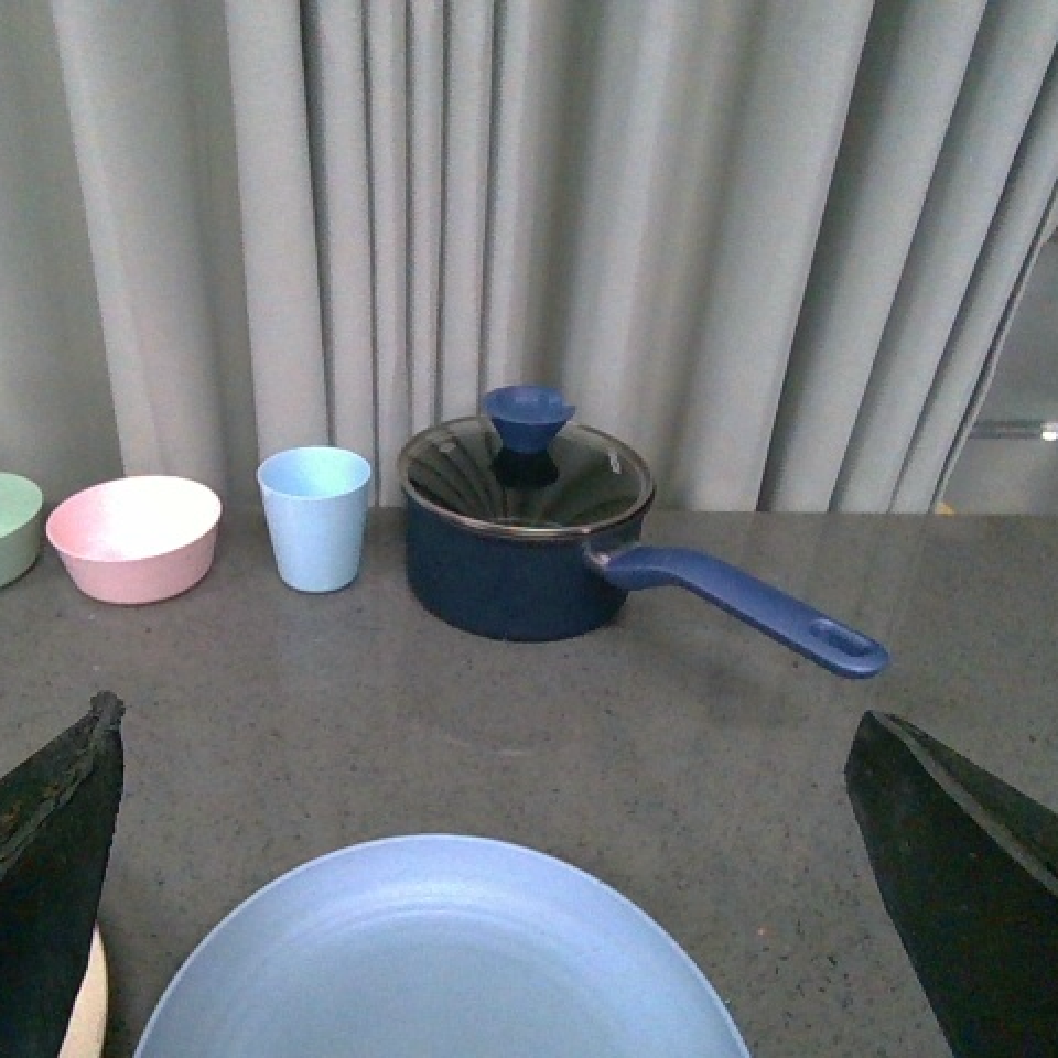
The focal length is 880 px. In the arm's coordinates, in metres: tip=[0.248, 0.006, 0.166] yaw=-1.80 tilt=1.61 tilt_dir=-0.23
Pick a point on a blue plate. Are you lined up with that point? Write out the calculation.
Blue plate: at (441, 962)
Where the gripper would land if lowered straight down: below the image
Gap right in the image ≈ 0.000 m
Gap up in the image ≈ 0.163 m
Image right, in the arm's axes = (cos(yaw), sin(yaw)) = (cos(-1.80), sin(-1.80)) = (-0.227, -0.974)
Image up, in the arm's axes = (-sin(yaw), cos(yaw)) = (0.974, -0.227)
Move = gap right × image right + gap up × image up = 0.000 × (-0.227, -0.974) + 0.163 × (0.974, -0.227) = (0.159, -0.037) m
Goal = tip + move = (0.248, 0.006) + (0.159, -0.037) = (0.407, -0.031) m
Distance to move = √(0.159² + (-0.037)²) = 0.163 m
Lined up (within 0.02 m)? 0.163 ≥ 0.02, so no
